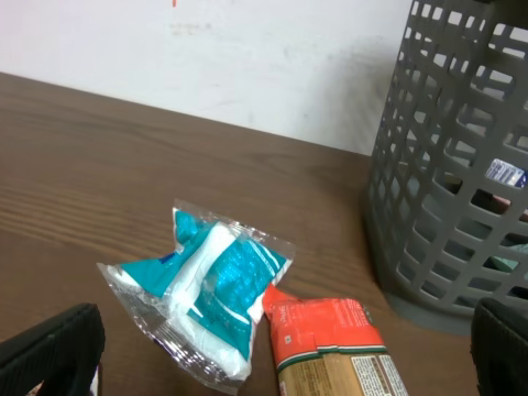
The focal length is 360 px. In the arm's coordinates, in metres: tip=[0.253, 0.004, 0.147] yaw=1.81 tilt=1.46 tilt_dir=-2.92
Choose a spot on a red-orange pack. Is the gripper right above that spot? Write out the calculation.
Red-orange pack: pixel (333, 362)
Spot straight below the gripper: below the image
Offset right in the image ≈ 0.068 m
Offset up in the image ≈ 0.076 m
Image right, in the arm's axes = (cos(yaw), sin(yaw)) = (cos(1.81), sin(1.81)) = (-0.237, 0.972)
Image up, in the arm's axes = (-sin(yaw), cos(yaw)) = (-0.972, -0.237)
Move = offset right × image right + offset up × image up = 0.068 × (-0.237, 0.972) + 0.076 × (-0.972, -0.237) = (-0.090, 0.048) m
Target = tip + move = (0.253, 0.004) + (-0.090, 0.048) = (0.163, 0.052) m
Distance to move = √((-0.090)² + 0.048²) = 0.102 m
Lined up (within 0.02 m)? 0.102 ≥ 0.02, so no
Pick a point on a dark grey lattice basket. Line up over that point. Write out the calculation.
Dark grey lattice basket: pixel (459, 91)
Spot straight below the gripper: below the image
Offset right in the image ≈ 0.115 m
Offset up in the image ≈ 0.169 m
Image right, in the arm's axes = (cos(yaw), sin(yaw)) = (cos(1.81), sin(1.81)) = (-0.237, 0.972)
Image up, in the arm's axes = (-sin(yaw), cos(yaw)) = (-0.972, -0.237)
Move = offset right × image right + offset up × image up = 0.115 × (-0.237, 0.972) + 0.169 × (-0.972, -0.237) = (-0.192, 0.072) m
Target = tip + move = (0.253, 0.004) + (-0.192, 0.072) = (0.061, 0.076) m
Distance to move = √((-0.192)² + 0.072²) = 0.205 m
Lined up before the move (within 0.02 m)? 0.205 ≥ 0.02, so no
